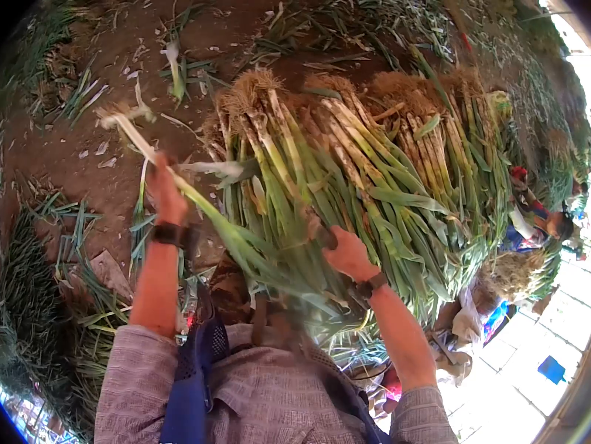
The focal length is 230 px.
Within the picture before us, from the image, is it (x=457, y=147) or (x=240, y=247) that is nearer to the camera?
(x=240, y=247)

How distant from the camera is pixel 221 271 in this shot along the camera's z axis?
797mm

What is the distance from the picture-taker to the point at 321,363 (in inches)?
12.24

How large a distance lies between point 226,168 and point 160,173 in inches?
5.98

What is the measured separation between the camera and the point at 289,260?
654mm

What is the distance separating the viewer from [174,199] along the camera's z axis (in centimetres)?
36.9

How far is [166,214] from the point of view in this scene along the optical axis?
354 mm

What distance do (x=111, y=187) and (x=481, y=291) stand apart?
3.21 metres

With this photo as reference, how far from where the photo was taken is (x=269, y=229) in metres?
0.65

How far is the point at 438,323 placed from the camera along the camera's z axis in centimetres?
167.2

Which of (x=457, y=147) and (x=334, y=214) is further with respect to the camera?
(x=457, y=147)

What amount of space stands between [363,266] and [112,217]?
4.558 ft

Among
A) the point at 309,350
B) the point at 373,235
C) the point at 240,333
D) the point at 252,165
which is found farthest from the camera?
the point at 252,165

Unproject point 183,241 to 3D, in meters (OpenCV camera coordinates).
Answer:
(-0.204, 0.035, 0.379)

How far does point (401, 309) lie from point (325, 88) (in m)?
0.65

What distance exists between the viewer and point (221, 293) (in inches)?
24.86

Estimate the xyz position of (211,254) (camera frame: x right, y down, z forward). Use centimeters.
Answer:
(-47.3, 18.3, 121.7)

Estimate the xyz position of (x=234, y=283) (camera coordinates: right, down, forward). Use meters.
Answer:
(-0.197, 0.197, 0.700)

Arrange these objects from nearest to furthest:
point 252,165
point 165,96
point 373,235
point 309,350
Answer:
point 309,350
point 373,235
point 252,165
point 165,96

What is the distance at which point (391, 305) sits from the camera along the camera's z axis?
1.217 ft

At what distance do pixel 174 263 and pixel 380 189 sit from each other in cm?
51.6

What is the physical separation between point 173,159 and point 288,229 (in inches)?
33.73

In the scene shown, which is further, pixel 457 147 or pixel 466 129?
pixel 466 129
